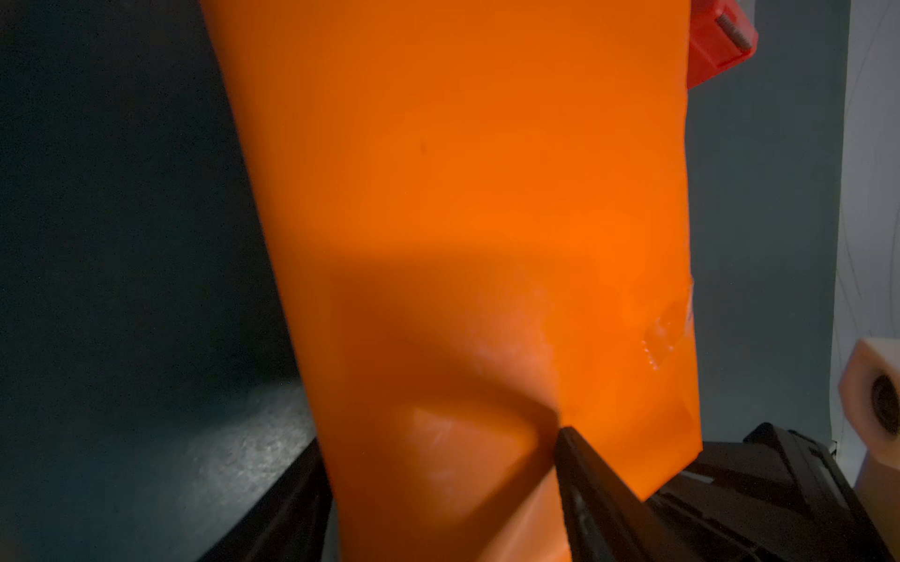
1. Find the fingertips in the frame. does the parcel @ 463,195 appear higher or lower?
higher
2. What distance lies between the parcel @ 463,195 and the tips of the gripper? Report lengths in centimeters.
approx. 7.2 cm
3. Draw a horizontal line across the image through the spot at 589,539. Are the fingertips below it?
no
